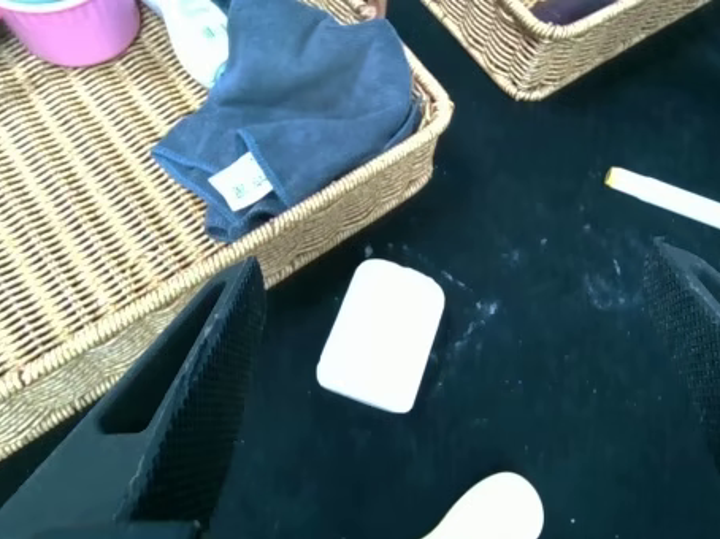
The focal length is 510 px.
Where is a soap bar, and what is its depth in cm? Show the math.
Position in the image: (375, 357)
Edge pixels: (359, 400), (406, 268)
Size in the image = sqrt((406 - 359)^2 + (400 - 268)^2) = 140 px
Physical size ≈ 8.4 cm
Depth = focal length * physical size / size in the image = 510 * 8.4 / 140 = 30.6 cm
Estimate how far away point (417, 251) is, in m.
0.351
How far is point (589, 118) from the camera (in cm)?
41.7
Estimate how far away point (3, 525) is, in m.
0.064
